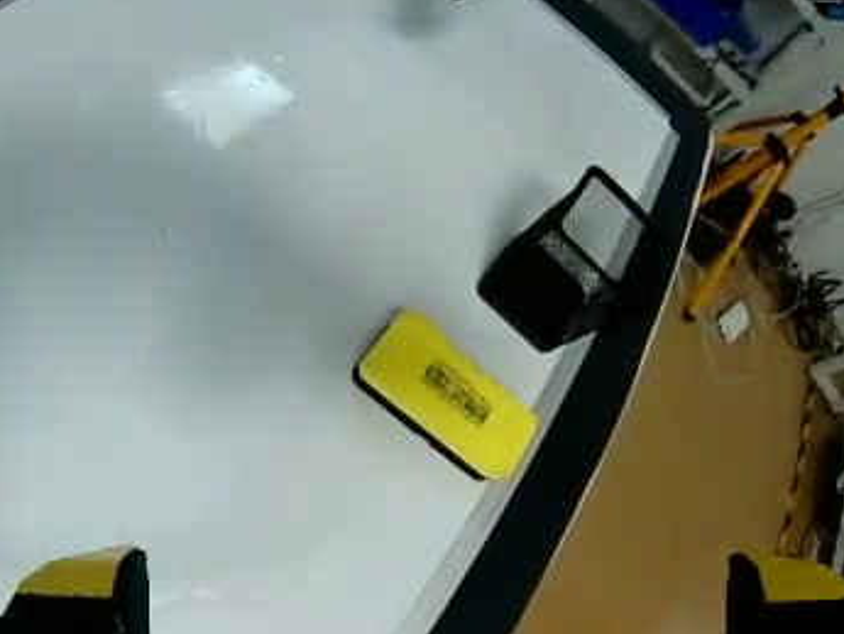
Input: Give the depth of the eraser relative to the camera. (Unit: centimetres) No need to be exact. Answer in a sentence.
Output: I'd estimate 30 centimeters.
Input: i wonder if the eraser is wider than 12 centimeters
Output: No.
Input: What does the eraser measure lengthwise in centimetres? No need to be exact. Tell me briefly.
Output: Best guess, 11 centimeters.
